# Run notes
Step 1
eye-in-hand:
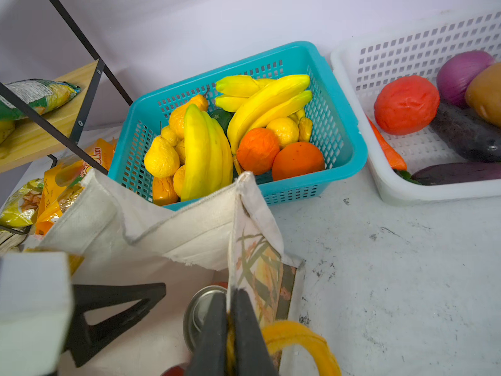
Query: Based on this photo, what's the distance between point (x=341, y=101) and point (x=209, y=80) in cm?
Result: 23.5 centimetres
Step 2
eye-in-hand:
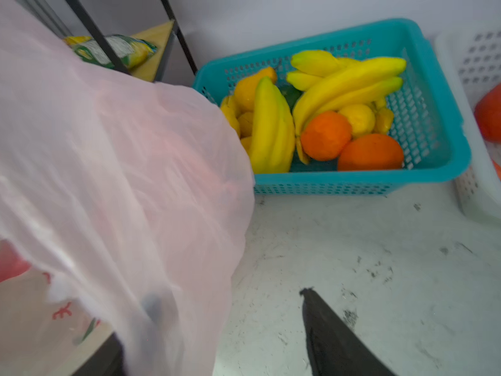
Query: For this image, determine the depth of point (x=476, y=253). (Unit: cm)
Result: 28.1 centimetres
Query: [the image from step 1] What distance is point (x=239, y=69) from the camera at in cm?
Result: 37.7 centimetres
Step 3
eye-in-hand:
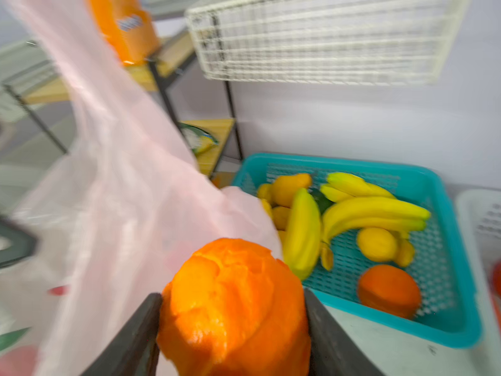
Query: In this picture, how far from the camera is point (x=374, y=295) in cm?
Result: 32.9 centimetres
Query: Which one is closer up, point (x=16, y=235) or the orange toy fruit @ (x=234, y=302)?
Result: the orange toy fruit @ (x=234, y=302)
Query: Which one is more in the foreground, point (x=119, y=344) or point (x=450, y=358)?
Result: point (x=119, y=344)
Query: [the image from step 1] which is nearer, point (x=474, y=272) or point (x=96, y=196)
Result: point (x=96, y=196)
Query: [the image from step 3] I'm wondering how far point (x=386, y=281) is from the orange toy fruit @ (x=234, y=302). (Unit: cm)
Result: 33.8 centimetres
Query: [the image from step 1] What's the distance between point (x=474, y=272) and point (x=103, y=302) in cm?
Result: 37.7 centimetres
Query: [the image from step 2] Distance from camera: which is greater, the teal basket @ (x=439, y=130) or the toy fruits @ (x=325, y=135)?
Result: the toy fruits
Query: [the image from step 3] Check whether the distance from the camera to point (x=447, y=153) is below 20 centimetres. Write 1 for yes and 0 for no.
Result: 0
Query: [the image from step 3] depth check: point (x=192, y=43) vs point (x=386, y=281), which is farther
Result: point (x=386, y=281)
